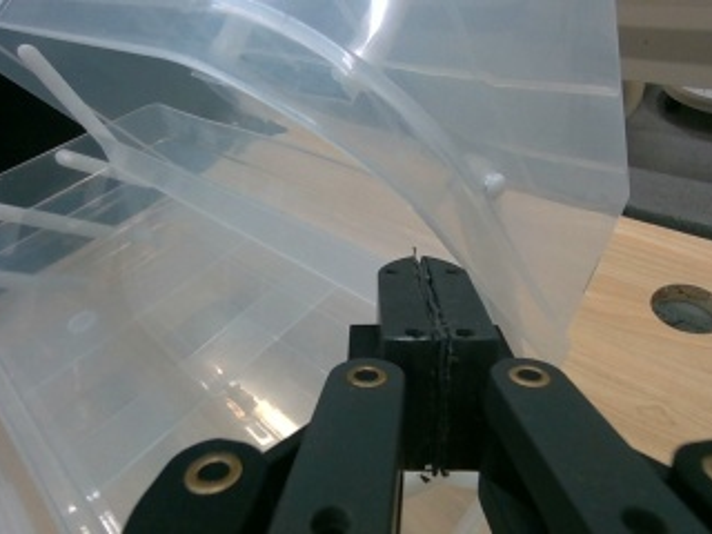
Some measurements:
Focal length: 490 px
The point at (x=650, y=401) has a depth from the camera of 293mm.
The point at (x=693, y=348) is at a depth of 314mm.
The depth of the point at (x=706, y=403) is 284mm.
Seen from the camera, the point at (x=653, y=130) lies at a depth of 1622mm.
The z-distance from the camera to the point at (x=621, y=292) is 362mm.
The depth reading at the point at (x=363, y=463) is 54mm.
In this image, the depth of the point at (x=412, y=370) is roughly 81mm.
